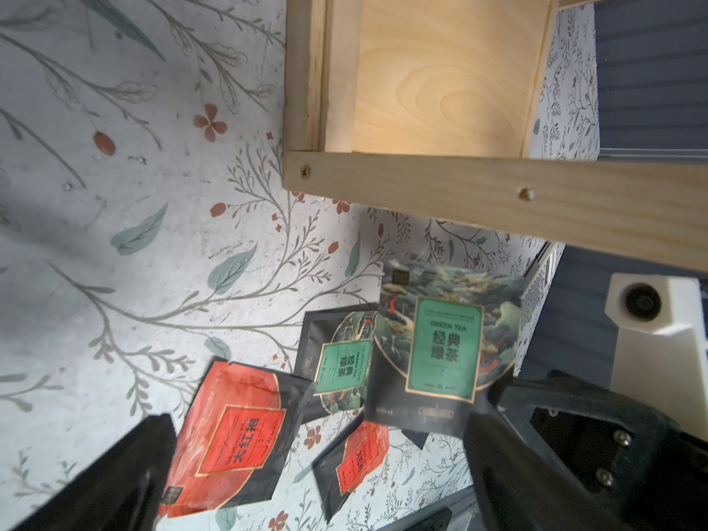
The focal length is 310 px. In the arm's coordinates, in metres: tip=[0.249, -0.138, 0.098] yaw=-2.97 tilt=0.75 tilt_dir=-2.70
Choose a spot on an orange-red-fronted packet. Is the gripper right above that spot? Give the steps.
Orange-red-fronted packet: at (244, 414)
Spot straight below the gripper: (203, 324)
Error right in the image: about 0.017 m
Error up in the image: about -0.062 m
Image right, in the arm's axes = (cos(yaw), sin(yaw)) = (cos(-2.97), sin(-2.97)) = (-0.985, -0.171)
Image up, in the arm's axes = (-sin(yaw), cos(yaw)) = (0.171, -0.985)
Move = error right * image right + error up * image up = 0.017 * (-0.985, -0.171) + (-0.062) * (0.171, -0.985) = (-0.027, 0.058) m
Goal = tip + move = (0.249, -0.138) + (-0.027, 0.058) = (0.222, -0.080) m
Distance to move = sqrt((-0.027)^2 + 0.058^2) = 0.064 m
Lined up (within 0.02 m)? 0.064 >= 0.02, so no
